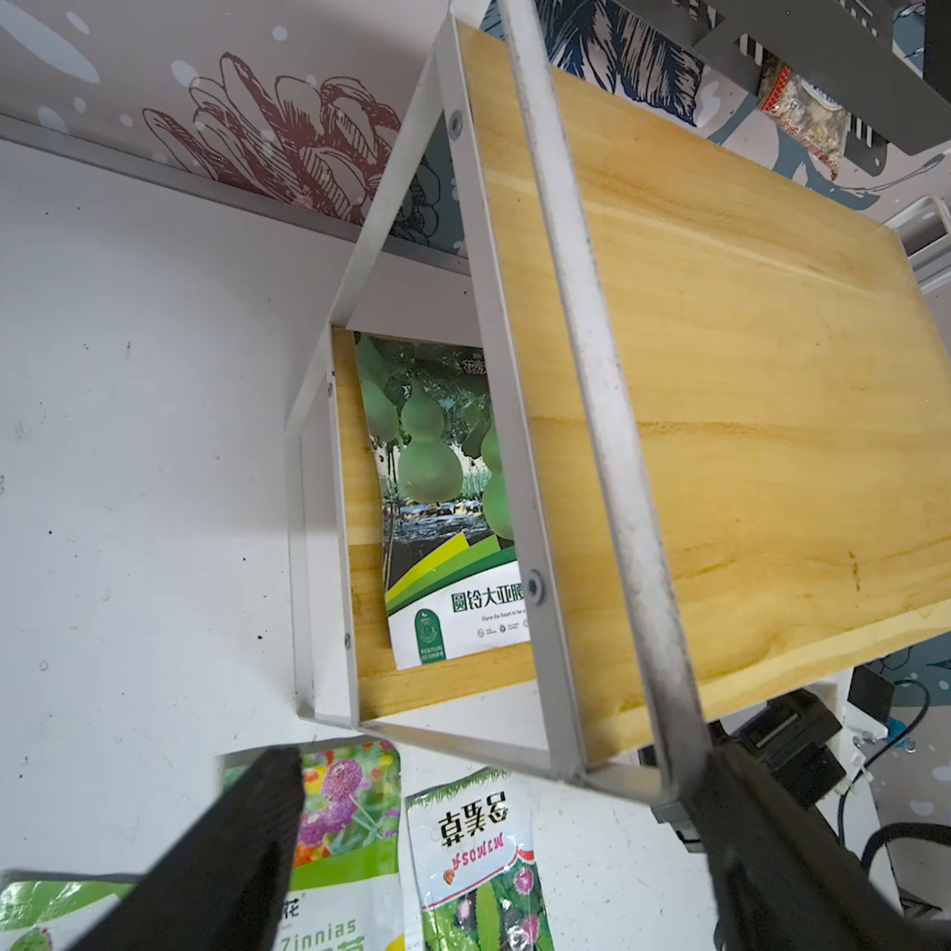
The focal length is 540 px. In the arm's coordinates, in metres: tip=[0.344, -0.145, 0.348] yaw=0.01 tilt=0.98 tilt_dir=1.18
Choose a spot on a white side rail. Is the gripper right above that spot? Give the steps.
White side rail: pixel (599, 429)
Spot straight below the gripper: (252, 726)
Error right in the image ≈ 0.012 m
Error up in the image ≈ 0.057 m
Image right, in the arm's axes = (cos(yaw), sin(yaw)) = (cos(0.01), sin(0.01)) = (1.000, 0.010)
Image up, in the arm's axes = (-sin(yaw), cos(yaw)) = (-0.010, 1.000)
Move = error right * image right + error up * image up = 0.012 * (1.000, 0.010) + 0.057 * (-0.010, 1.000) = (0.011, 0.057) m
Goal = tip + move = (0.344, -0.145) + (0.011, 0.057) = (0.355, -0.088) m
Length of the move = sqrt(0.011^2 + 0.057^2) = 0.058 m
Lined up (within 0.02 m)? 0.058 >= 0.02, so no
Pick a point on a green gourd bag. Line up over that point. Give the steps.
Green gourd bag: pixel (433, 493)
Spot straight below the gripper: (252, 726)
Error right in the image ≈ 0.056 m
Error up in the image ≈ 0.114 m
Image right, in the arm's axes = (cos(yaw), sin(yaw)) = (cos(0.01), sin(0.01)) = (1.000, 0.010)
Image up, in the arm's axes = (-sin(yaw), cos(yaw)) = (-0.010, 1.000)
Move = error right * image right + error up * image up = 0.056 * (1.000, 0.010) + 0.114 * (-0.010, 1.000) = (0.055, 0.115) m
Goal = tip + move = (0.344, -0.145) + (0.055, 0.115) = (0.399, -0.030) m
Length of the move = sqrt(0.055^2 + 0.115^2) = 0.127 m
Lined up before the move (within 0.02 m)? 0.127 >= 0.02, so no
